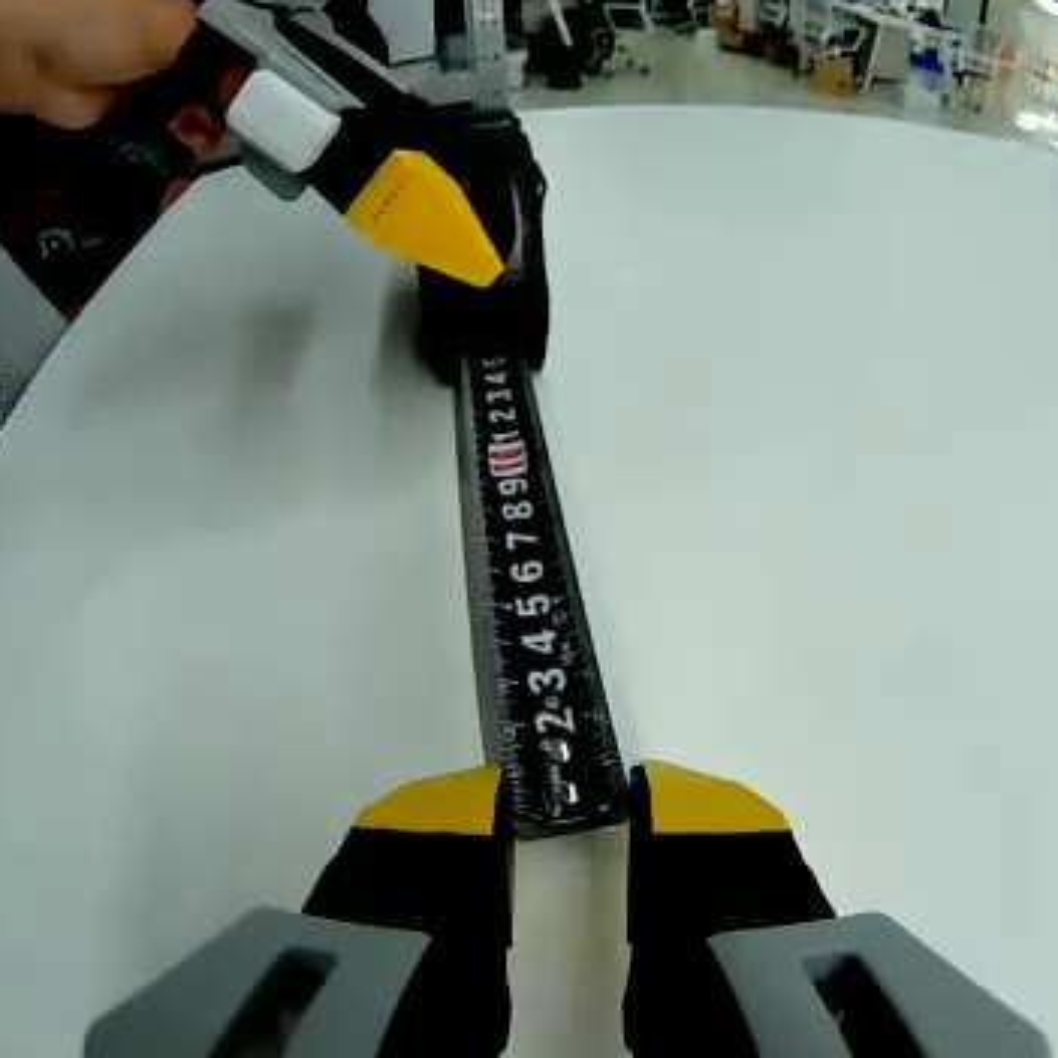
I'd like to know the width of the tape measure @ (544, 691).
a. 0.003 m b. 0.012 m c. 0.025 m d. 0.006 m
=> c. 0.025 m
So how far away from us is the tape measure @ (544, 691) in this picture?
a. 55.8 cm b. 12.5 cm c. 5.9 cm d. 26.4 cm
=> b. 12.5 cm
